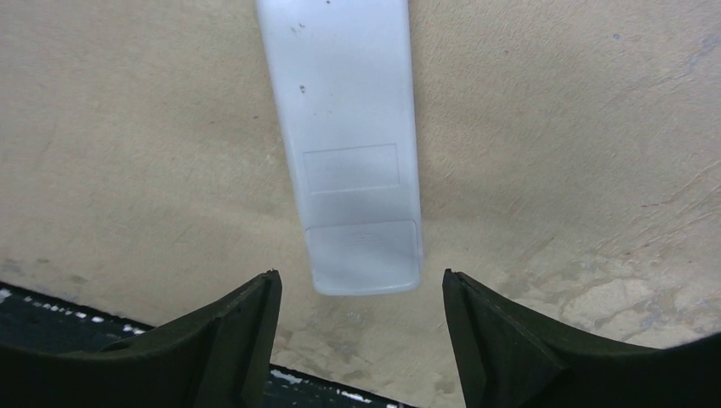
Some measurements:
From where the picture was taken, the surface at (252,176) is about 174mm away.
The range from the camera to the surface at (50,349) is 223mm.
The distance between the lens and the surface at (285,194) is 176mm.
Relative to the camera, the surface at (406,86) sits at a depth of 137mm.
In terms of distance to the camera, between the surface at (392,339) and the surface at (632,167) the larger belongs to the surface at (392,339).
